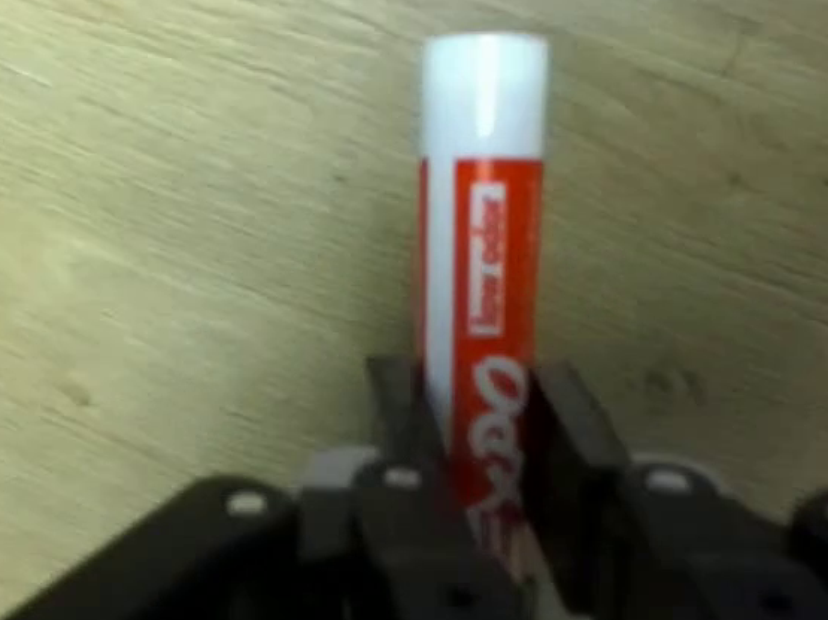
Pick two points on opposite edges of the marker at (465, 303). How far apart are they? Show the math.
Actual size ≈ 1.7 cm
Opposite edges: (417, 302), (534, 306)
Size in pixels = √((534 − 417)² + (306 − 302)²) = 117 px
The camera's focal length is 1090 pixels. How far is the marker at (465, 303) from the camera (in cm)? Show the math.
Depth = focal length × actual size ÷ size in pixels = 1090 × 1.7 ÷ 117 = 15.8 cm
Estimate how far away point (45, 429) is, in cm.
36.4
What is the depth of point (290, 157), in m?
0.315
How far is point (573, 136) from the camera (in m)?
0.299
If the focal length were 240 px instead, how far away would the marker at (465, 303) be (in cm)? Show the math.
Depth = focal length × actual size ÷ size in pixels = 240 × 1.7 ÷ 117 = 3.5 cm
